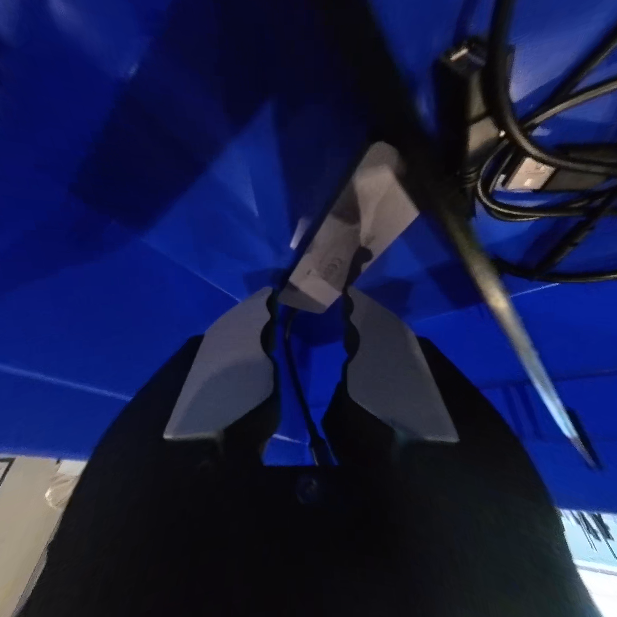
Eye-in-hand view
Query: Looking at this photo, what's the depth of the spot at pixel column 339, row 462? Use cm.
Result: 14 centimeters
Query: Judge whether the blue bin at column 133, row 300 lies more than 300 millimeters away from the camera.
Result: No
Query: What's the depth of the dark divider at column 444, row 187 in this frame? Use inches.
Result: 3 inches
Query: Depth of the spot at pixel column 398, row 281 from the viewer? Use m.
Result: 0.15 meters
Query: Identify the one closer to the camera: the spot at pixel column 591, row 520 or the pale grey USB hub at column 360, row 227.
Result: The pale grey USB hub at column 360, row 227
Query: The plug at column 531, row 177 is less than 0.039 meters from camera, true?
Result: No
